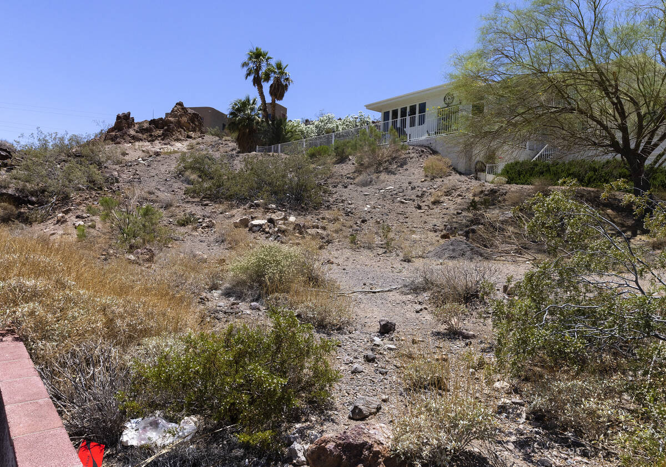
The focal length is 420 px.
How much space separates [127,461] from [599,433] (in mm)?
3156

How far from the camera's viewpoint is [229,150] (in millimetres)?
29094

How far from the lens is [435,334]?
206 inches

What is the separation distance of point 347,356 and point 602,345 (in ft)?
7.70

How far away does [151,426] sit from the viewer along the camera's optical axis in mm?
2973

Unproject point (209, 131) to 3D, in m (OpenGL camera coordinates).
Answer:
(-10.47, 8.68, -35.94)

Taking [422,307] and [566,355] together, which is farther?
[422,307]

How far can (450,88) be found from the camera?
1708 centimetres

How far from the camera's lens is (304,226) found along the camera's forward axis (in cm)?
1373

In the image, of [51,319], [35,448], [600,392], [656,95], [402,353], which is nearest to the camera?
[35,448]

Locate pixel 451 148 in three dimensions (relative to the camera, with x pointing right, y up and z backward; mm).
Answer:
(5516, 3966, -19734)

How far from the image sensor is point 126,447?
9.48ft

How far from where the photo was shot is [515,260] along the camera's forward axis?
9.30 m

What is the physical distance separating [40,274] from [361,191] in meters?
14.3

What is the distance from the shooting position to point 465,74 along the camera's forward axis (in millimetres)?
15281

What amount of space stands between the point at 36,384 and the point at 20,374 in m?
0.22

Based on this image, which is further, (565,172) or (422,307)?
(565,172)

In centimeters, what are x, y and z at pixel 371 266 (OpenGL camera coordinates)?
(91, -78, -998)

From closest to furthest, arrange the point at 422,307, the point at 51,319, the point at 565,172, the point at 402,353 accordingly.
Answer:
the point at 51,319 < the point at 402,353 < the point at 422,307 < the point at 565,172

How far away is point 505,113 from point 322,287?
33.5 ft

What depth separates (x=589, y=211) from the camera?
163 inches

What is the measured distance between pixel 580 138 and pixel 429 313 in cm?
1096

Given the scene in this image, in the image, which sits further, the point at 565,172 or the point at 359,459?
the point at 565,172
